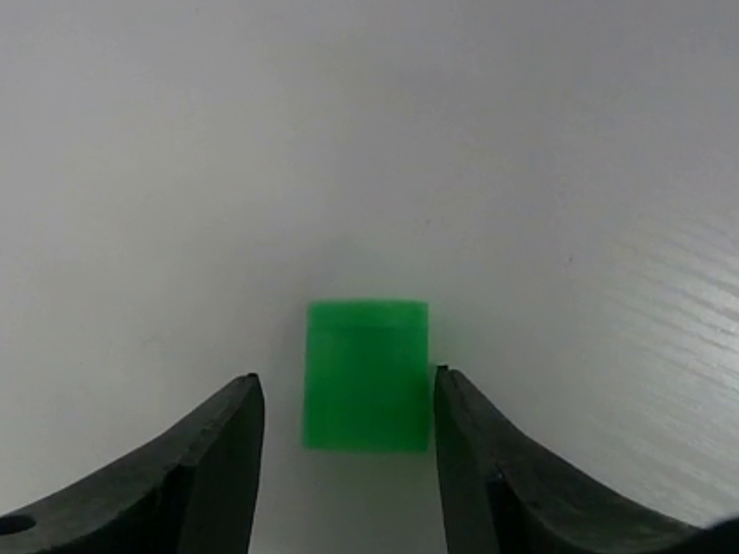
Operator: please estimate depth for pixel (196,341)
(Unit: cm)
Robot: ~16.7 centimetres
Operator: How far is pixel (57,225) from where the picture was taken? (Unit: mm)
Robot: ~181 millimetres
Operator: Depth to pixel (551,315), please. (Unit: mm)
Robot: ~147 millimetres
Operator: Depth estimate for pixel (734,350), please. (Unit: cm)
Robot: ~13.7 centimetres
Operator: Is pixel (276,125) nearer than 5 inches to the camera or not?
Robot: no
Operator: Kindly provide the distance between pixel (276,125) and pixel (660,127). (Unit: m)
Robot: ~0.084 metres
